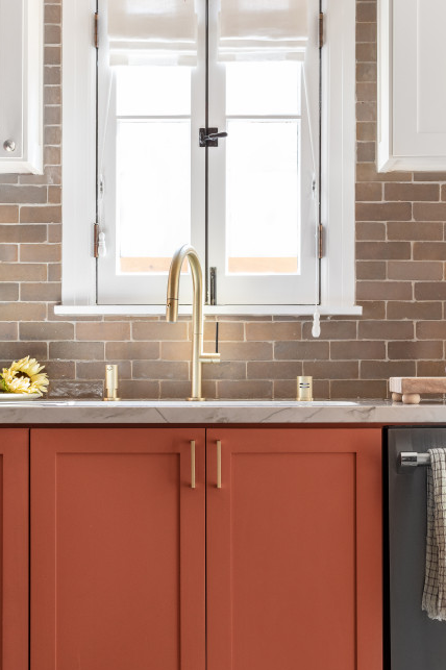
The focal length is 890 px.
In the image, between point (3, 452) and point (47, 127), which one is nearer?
point (3, 452)

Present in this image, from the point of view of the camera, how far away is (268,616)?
7.26 feet

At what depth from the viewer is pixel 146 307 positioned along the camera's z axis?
112 inches

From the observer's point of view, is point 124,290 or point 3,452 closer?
point 3,452

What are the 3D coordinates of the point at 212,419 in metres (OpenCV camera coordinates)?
(-0.03, 0.21, 2.21)

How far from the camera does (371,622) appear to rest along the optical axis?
221 cm

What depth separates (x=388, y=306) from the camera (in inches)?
112

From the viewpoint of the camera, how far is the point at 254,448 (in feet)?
7.28

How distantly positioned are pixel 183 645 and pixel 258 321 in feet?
3.44

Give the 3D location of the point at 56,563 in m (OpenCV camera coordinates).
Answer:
(-0.41, 0.57, 2.21)

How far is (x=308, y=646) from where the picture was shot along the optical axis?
2208 mm

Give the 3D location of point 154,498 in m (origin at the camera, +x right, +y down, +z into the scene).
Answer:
(-0.17, 0.41, 2.22)

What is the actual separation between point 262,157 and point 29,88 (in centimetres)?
77

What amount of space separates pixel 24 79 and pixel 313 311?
3.62ft

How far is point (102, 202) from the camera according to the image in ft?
9.44

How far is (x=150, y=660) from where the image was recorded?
2208 mm

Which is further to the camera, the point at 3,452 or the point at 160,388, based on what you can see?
the point at 160,388

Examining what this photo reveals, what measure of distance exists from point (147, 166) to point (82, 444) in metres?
1.07

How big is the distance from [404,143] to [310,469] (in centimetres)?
97

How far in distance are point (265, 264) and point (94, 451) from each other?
0.97 meters

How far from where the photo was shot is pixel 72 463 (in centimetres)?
222
